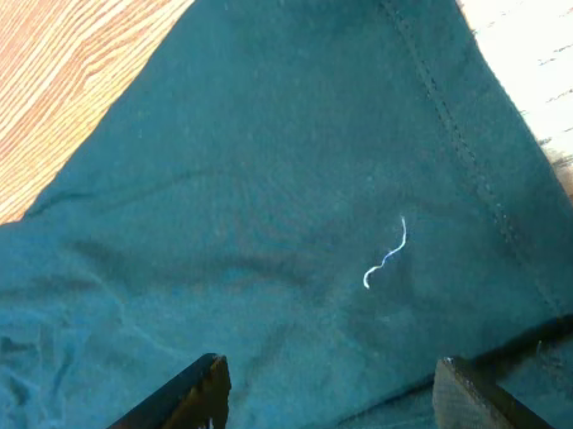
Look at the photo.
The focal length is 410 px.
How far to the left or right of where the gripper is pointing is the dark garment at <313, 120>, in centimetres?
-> Left by 0.8 cm
